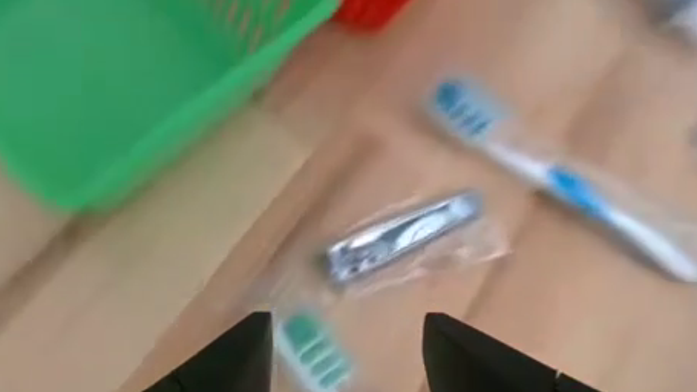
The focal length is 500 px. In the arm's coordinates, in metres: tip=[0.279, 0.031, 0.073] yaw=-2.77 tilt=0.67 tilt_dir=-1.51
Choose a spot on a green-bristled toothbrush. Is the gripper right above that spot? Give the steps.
Green-bristled toothbrush: pixel (314, 352)
Where the gripper would land: (282, 363)
Error right in the image ~ 0.012 m
Error up in the image ~ 0.004 m
Image right, in the arm's axes = (cos(yaw), sin(yaw)) = (cos(-2.77), sin(-2.77)) = (-0.932, -0.363)
Image up, in the arm's axes = (-sin(yaw), cos(yaw)) = (0.363, -0.932)
Move = error right * image right + error up * image up = 0.012 * (-0.932, -0.363) + 0.004 * (0.363, -0.932) = (-0.010, -0.008) m
Goal = tip + move = (0.279, 0.031) + (-0.010, -0.008) = (0.269, 0.023) m
Length of the move = sqrt((-0.010)**2 + (-0.008)**2) = 0.013 m
Lined up (within 0.02 m)? 0.013 < 0.02, so yes
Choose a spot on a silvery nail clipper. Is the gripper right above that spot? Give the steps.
Silvery nail clipper: pixel (402, 236)
Where the gripper would land: (282, 363)
Error right in the image ~ 0.049 m
Error up in the image ~ 0.051 m
Image right, in the arm's axes = (cos(yaw), sin(yaw)) = (cos(-2.77), sin(-2.77)) = (-0.932, -0.363)
Image up, in the arm's axes = (-sin(yaw), cos(yaw)) = (0.363, -0.932)
Move = error right * image right + error up * image up = 0.049 * (-0.932, -0.363) + 0.051 * (0.363, -0.932) = (-0.027, -0.065) m
Goal = tip + move = (0.279, 0.031) + (-0.027, -0.065) = (0.252, -0.034) m
Length of the move = sqrt((-0.027)**2 + (-0.065)**2) = 0.070 m
Lined up (within 0.02 m)? 0.070 >= 0.02, so no
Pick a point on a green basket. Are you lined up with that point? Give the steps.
Green basket: pixel (103, 78)
Where the gripper would land: (282, 363)
Error right in the image ~ -0.073 m
Error up in the image ~ 0.106 m
Image right, in the arm's axes = (cos(yaw), sin(yaw)) = (cos(-2.77), sin(-2.77)) = (-0.932, -0.363)
Image up, in the arm's axes = (-sin(yaw), cos(yaw)) = (0.363, -0.932)
Move = error right * image right + error up * image up = -0.073 * (-0.932, -0.363) + 0.106 * (0.363, -0.932) = (0.107, -0.072) m
Goal = tip + move = (0.279, 0.031) + (0.107, -0.072) = (0.386, -0.041) m
Length of the move = sqrt(0.107**2 + (-0.072)**2) = 0.129 m
Lined up (within 0.02 m)? 0.129 >= 0.02, so no
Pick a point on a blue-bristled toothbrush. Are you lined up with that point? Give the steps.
Blue-bristled toothbrush: pixel (564, 179)
Where the gripper would land: (282, 363)
Error right in the image ~ 0.128 m
Error up in the image ~ 0.082 m
Image right, in the arm's axes = (cos(yaw), sin(yaw)) = (cos(-2.77), sin(-2.77)) = (-0.932, -0.363)
Image up, in the arm's axes = (-sin(yaw), cos(yaw)) = (0.363, -0.932)
Move = error right * image right + error up * image up = 0.128 * (-0.932, -0.363) + 0.082 * (0.363, -0.932) = (-0.090, -0.123) m
Goal = tip + move = (0.279, 0.031) + (-0.090, -0.123) = (0.189, -0.092) m
Length of the move = sqrt((-0.090)**2 + (-0.123)**2) = 0.152 m
Lined up (within 0.02 m)? 0.152 >= 0.02, so no
